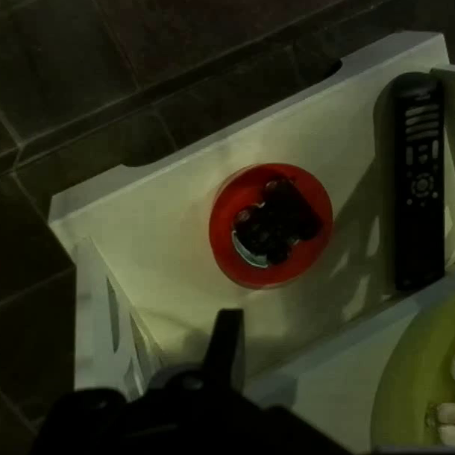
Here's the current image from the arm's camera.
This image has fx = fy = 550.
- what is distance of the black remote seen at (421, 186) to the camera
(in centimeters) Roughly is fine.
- 55cm.
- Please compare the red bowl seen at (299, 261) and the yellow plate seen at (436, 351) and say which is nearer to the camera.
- The yellow plate.
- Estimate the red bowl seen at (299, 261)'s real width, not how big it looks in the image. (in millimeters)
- 116mm.
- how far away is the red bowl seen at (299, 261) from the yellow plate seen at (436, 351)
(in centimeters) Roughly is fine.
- 28cm.
